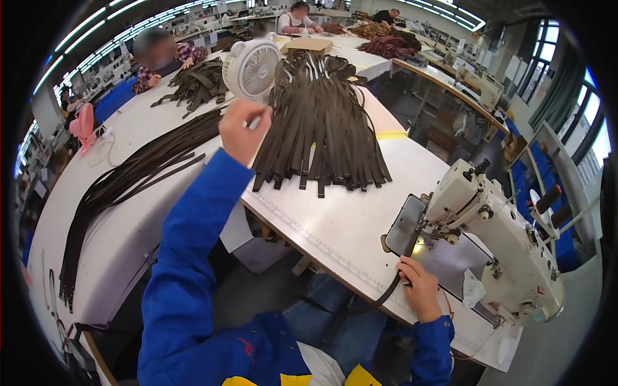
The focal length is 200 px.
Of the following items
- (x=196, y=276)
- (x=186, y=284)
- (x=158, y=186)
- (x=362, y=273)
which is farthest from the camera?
(x=158, y=186)

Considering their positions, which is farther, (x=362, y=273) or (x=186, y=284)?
(x=362, y=273)

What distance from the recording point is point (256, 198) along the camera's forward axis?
0.447 metres

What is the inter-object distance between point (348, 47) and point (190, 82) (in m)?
1.322

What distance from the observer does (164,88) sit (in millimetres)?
823

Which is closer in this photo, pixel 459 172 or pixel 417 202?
pixel 459 172

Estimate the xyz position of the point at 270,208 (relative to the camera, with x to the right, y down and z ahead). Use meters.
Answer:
(-0.105, 0.015, 0.440)

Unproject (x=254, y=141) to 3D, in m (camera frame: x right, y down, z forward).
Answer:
(-0.094, -0.091, 0.278)

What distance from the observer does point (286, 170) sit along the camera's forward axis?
18.22 inches

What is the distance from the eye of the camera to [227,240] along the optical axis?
644mm

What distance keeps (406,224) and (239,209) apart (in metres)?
0.567

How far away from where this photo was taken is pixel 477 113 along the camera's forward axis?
3.967ft

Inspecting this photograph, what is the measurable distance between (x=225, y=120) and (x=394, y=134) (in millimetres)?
549

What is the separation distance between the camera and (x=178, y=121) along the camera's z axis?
606mm

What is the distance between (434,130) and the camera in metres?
1.810

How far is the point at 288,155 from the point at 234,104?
0.833 ft

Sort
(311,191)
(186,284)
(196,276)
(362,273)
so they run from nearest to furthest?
(186,284)
(196,276)
(362,273)
(311,191)

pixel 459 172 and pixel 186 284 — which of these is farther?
pixel 459 172

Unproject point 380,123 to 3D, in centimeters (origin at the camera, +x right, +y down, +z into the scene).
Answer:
(22.6, -27.3, 62.7)

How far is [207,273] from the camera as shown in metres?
0.289

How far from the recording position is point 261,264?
0.954 meters

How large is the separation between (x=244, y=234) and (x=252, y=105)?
51.2cm

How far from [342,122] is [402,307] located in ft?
1.739
